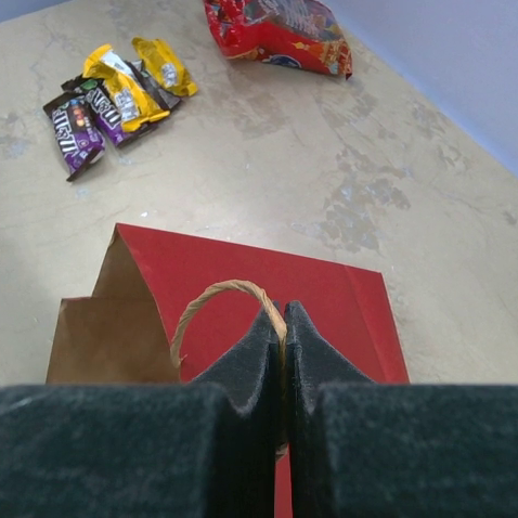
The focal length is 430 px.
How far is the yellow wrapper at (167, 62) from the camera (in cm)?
62.3
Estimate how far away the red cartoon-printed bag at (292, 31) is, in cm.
63.6
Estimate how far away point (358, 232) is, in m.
0.553
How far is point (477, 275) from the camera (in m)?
0.549
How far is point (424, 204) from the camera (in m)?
0.588
